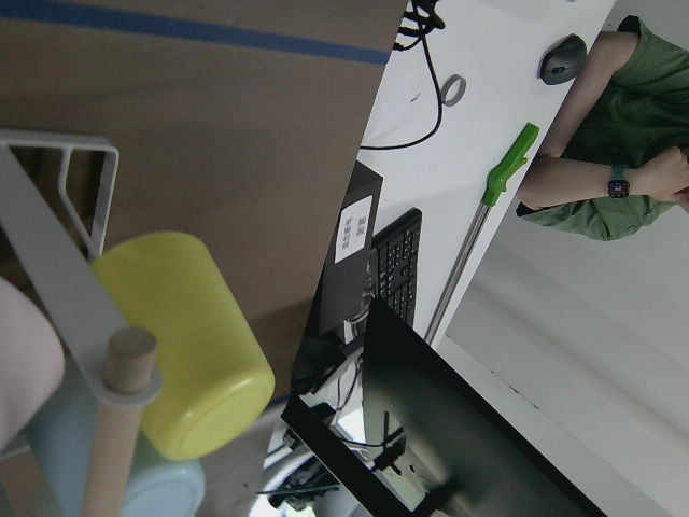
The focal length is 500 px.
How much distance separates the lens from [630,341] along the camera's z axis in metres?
2.16

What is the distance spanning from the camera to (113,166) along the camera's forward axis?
0.28 metres

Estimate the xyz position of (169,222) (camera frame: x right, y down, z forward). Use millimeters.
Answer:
(-123, -24, 346)

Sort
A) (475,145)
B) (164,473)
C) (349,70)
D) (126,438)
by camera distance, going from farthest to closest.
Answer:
1. (475,145)
2. (349,70)
3. (164,473)
4. (126,438)

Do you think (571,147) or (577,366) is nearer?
(571,147)

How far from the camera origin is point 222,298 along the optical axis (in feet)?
0.76

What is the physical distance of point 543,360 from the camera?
215.1 centimetres

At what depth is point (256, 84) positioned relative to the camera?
331 mm

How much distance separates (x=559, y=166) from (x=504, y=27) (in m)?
0.50

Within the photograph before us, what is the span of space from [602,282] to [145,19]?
91.62 inches

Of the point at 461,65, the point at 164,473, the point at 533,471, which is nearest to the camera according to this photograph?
the point at 164,473

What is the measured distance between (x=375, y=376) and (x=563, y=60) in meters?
0.60

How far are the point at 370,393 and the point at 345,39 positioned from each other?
486mm

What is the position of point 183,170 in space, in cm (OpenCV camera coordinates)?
(-10.7, -5.7, 33.0)

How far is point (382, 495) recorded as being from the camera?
0.67m

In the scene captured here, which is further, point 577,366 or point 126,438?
point 577,366

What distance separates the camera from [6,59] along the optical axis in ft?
0.75

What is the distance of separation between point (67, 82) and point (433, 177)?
0.60 metres

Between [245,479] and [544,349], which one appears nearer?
[245,479]

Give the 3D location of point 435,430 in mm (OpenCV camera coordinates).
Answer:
(104, 201, 577)

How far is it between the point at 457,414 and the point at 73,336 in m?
0.44

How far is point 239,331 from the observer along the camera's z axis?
22.3cm

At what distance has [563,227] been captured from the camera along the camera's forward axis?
1.21 metres
